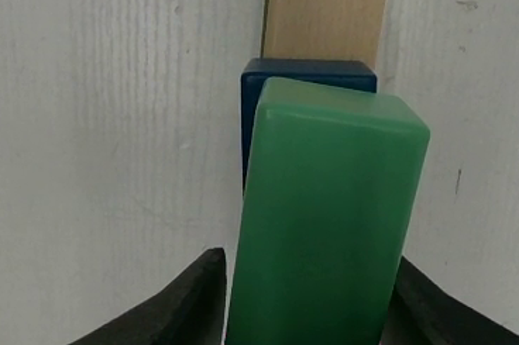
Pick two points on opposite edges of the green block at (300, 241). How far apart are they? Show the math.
Real size: about 2.8 cm
Edges: (240, 232), (399, 257)
Size in the image = sqrt((399 - 240)^2 + (257 - 232)^2) = 161 px
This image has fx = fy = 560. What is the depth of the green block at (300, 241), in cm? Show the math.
Distance from the camera = focal length * real size / size in the image = 560 * 2.8 / 161 = 9.7 cm
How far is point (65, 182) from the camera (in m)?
0.199
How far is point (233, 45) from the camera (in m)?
0.184
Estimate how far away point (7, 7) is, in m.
0.179
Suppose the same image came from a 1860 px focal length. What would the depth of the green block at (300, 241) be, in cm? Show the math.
Distance from the camera = focal length * real size / size in the image = 1860 * 2.8 / 161 = 32.3 cm
